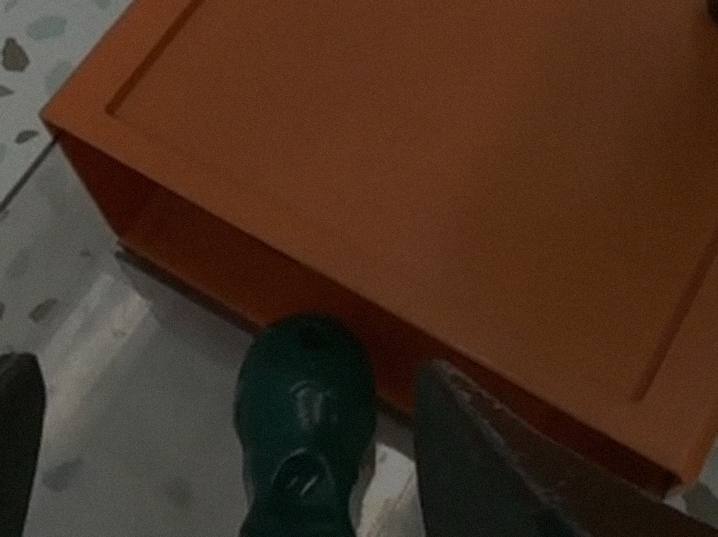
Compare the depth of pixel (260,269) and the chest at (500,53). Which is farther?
pixel (260,269)
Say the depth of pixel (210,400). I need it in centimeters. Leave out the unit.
33.7
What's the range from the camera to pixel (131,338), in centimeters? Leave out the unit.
34.8
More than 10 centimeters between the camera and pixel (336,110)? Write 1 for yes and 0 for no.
1
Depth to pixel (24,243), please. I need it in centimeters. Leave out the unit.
36.4
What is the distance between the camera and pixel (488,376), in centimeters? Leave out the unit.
19.5
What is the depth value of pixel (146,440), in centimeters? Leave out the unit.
33.3
